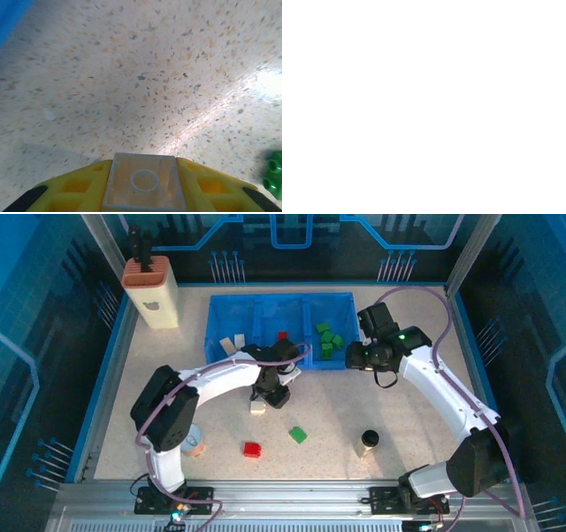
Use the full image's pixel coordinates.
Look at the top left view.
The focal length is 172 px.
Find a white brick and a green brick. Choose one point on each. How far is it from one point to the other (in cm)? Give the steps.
White brick: at (145, 182), depth ≈ 7.7 cm
Green brick: at (274, 174), depth ≈ 12.5 cm
Offset across the image ≈ 9.8 cm
Depth offset = 12.5 - 7.7 = 4.8 cm
Straight-line distance = √(offset across the image² + depth offset²) = √(9.8² + 4.8²) = 10.9 cm
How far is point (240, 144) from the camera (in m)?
0.13
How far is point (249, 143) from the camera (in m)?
0.13
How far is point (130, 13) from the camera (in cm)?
10.5
